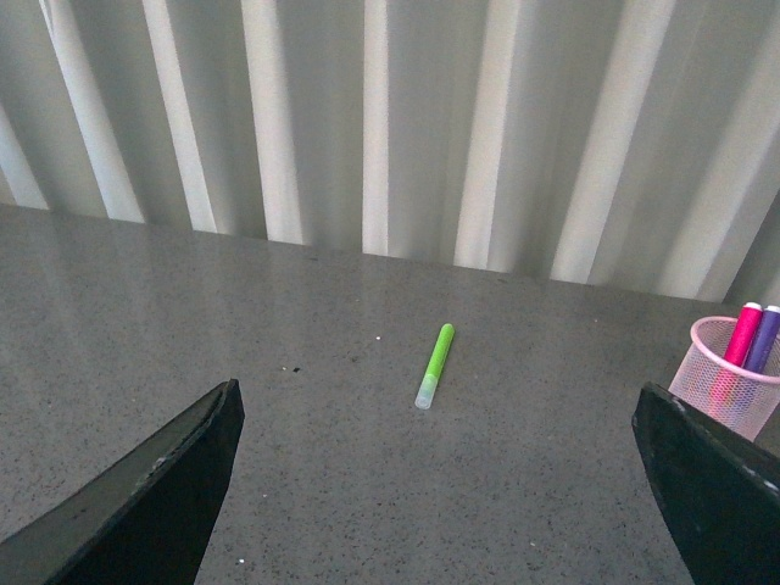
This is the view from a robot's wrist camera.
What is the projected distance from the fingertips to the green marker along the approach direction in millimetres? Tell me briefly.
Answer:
Around 308 mm forward.
